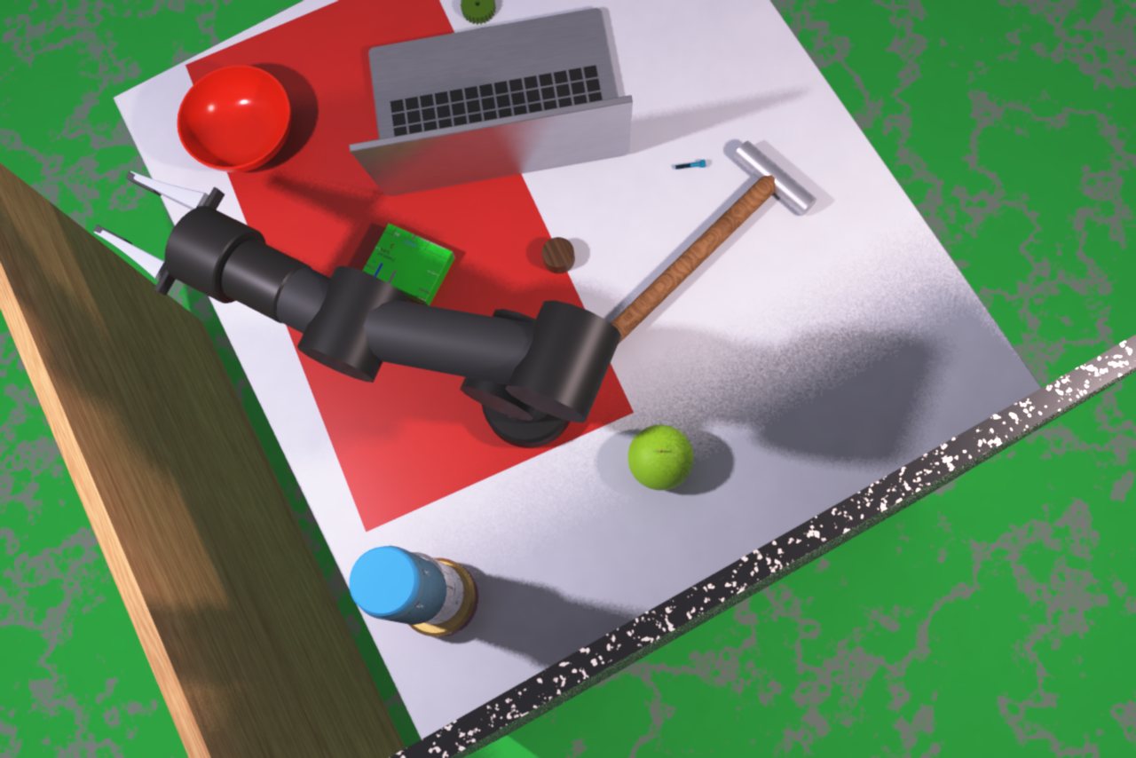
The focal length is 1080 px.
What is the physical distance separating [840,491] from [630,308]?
0.316 m

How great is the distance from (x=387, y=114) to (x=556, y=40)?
23.4cm

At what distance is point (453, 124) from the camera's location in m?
1.351

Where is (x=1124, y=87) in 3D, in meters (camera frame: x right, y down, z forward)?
(1.073, -0.561, 2.084)

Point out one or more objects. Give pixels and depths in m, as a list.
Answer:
- cylinder (558, 255): 1.285 m
- bowl (234, 119): 1.382 m

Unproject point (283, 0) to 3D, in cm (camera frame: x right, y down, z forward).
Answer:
(-59.3, -78.9, 225.6)

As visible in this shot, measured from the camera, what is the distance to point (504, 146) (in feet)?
4.007

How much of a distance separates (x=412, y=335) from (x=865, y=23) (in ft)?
4.984

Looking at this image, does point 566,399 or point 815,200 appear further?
point 815,200

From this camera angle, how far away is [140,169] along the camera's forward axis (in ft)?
7.141

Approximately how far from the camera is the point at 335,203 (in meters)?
1.347

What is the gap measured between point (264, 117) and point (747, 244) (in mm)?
631

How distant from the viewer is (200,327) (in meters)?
2.035

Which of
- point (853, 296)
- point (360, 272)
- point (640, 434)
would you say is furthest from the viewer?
point (853, 296)

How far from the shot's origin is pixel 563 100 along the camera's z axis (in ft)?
4.423

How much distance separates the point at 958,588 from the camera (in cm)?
186.7

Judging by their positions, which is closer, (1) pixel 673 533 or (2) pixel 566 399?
(2) pixel 566 399

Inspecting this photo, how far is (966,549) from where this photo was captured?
1.882m
